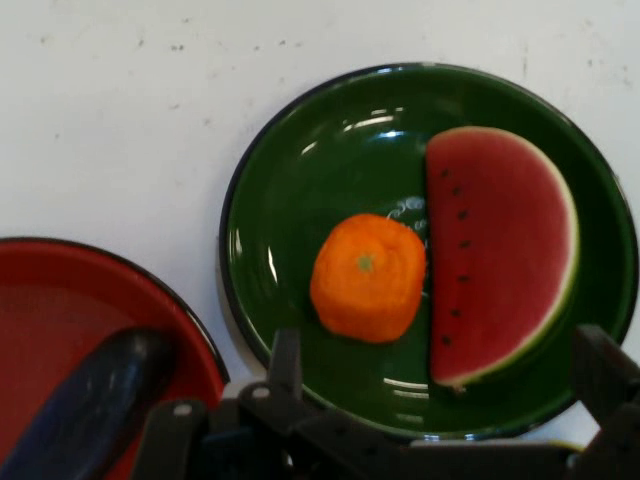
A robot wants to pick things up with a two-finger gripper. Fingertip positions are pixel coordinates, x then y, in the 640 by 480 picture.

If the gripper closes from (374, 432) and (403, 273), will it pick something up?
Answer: No

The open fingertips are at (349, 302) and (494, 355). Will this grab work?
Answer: No

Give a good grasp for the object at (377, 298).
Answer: [[298, 263], [438, 306]]

